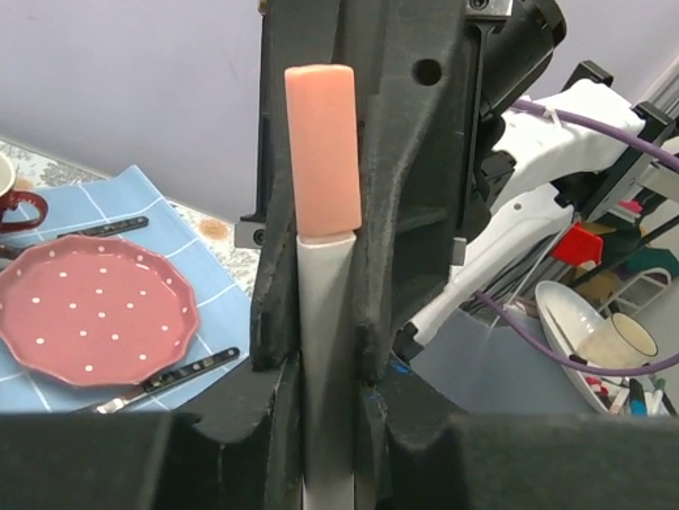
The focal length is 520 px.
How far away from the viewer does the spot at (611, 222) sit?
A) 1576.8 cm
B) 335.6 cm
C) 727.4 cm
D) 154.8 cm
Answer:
D
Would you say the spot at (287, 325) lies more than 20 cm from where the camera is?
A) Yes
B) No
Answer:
B
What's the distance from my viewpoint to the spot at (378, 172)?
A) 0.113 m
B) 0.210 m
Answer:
A
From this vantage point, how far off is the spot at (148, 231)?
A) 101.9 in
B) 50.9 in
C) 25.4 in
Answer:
C
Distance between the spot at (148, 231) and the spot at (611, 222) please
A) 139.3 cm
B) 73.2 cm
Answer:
A
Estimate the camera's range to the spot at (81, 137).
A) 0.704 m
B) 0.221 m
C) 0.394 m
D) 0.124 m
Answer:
A
